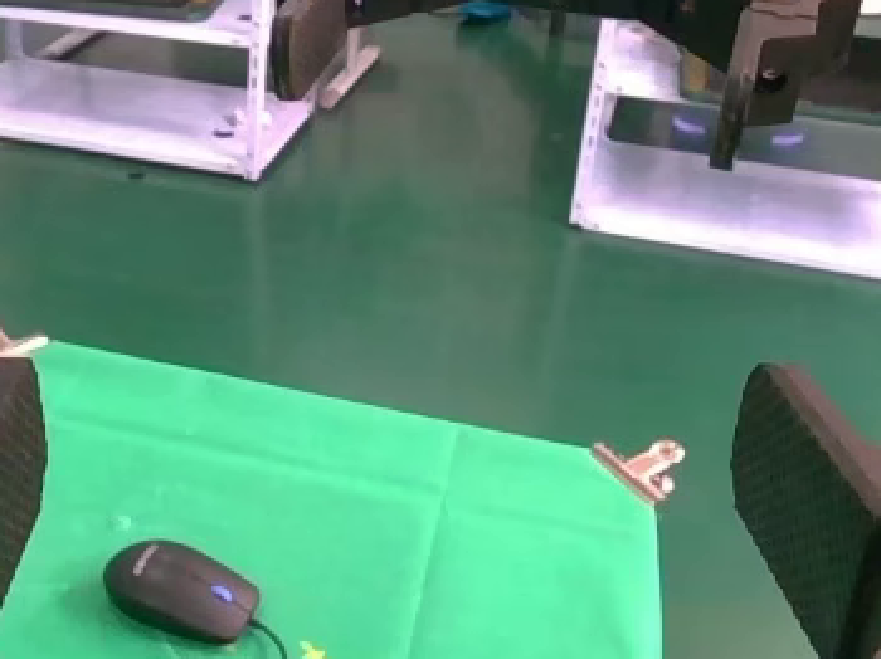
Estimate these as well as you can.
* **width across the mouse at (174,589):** 5.5 cm
